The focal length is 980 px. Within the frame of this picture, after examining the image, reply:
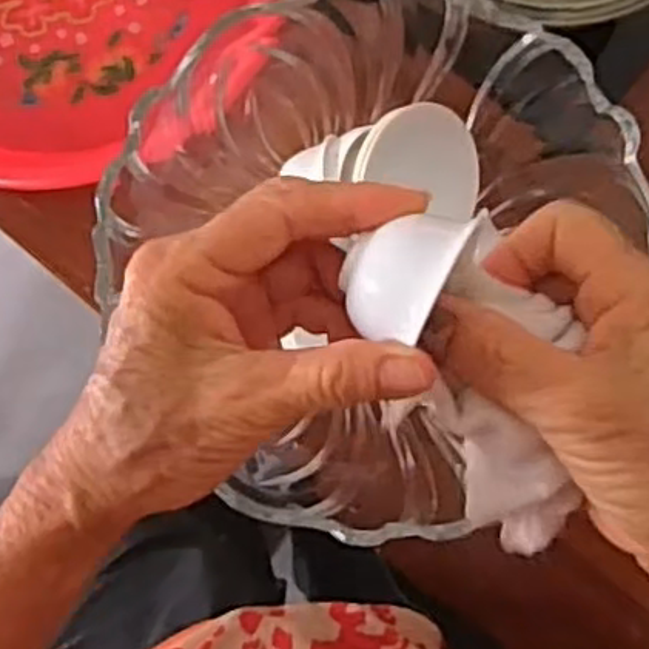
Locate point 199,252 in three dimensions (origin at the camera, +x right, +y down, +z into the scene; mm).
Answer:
(-36, -21, 279)

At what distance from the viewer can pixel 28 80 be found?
1.657 ft

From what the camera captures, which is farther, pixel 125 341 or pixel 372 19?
pixel 372 19

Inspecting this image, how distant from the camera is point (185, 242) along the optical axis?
0.280m

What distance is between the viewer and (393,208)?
0.295 meters

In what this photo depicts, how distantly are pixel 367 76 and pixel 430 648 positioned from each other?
258 mm

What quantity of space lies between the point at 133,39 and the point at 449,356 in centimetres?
29.5

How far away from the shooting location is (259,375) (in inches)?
11.09

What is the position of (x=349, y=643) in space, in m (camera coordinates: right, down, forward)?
(0.010, 0.135, 0.426)

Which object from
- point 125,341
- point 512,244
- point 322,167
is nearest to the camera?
point 125,341

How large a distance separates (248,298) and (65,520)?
0.288ft

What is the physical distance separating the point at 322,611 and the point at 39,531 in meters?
0.201

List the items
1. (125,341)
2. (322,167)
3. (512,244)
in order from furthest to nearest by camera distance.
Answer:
1. (322,167)
2. (512,244)
3. (125,341)

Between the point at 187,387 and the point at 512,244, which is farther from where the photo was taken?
the point at 512,244

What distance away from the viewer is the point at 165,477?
28.2cm

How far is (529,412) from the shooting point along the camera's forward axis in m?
0.293

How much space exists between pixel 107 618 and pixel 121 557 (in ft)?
0.195

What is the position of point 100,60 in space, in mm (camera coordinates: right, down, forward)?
(-118, -139, 506)

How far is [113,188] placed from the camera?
1.348ft

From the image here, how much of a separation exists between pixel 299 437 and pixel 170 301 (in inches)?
7.82

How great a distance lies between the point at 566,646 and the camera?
1.684 ft

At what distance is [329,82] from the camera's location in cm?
46.0
